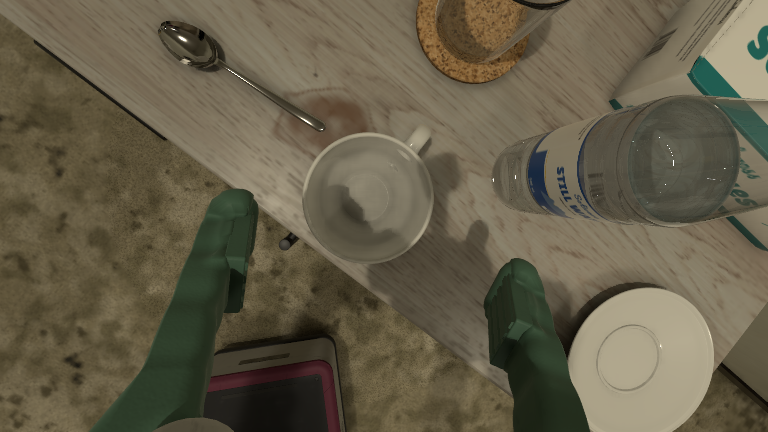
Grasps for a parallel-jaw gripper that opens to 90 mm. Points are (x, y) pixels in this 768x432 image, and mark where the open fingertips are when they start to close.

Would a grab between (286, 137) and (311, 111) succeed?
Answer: No

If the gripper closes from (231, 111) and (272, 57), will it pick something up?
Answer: Yes

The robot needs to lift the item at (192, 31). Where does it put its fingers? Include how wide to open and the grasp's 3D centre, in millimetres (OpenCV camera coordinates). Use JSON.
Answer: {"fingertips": [[223, 89], [245, 59]], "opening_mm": 29, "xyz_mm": [-118, -112, 250]}

